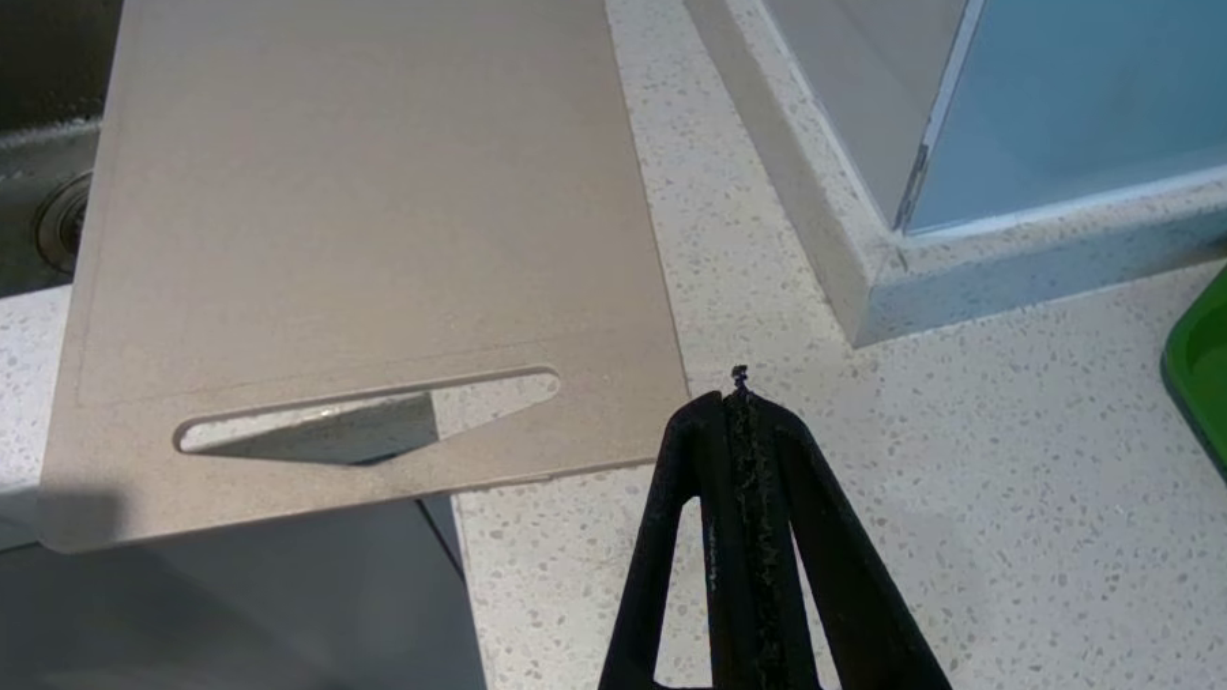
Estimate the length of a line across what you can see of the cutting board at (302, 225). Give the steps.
True size ≈ 26.7 cm
Edge pixels: (80, 260), (640, 173)
Apparent size = √((640 - 80)² + (260 - 173)²) = 567 px
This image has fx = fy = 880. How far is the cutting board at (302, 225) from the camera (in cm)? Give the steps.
Distance = focal length · true size / apparent size = 880 · 26.7 / 567 = 41.4 cm
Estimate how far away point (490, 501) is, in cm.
33.3
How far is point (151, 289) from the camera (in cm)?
40.0
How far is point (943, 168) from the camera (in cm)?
30.7
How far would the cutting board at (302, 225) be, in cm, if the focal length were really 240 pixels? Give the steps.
Distance = focal length · true size / apparent size = 240 · 26.7 / 567 = 11.3 cm
